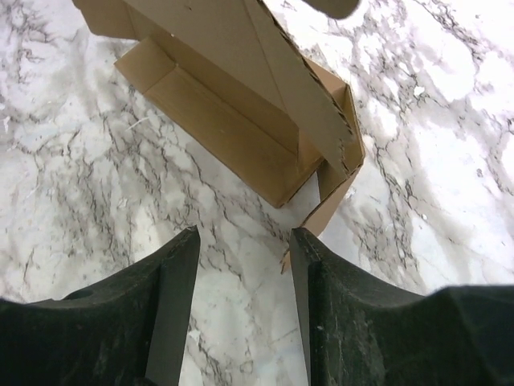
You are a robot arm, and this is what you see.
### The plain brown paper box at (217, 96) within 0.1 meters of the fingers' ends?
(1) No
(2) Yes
1

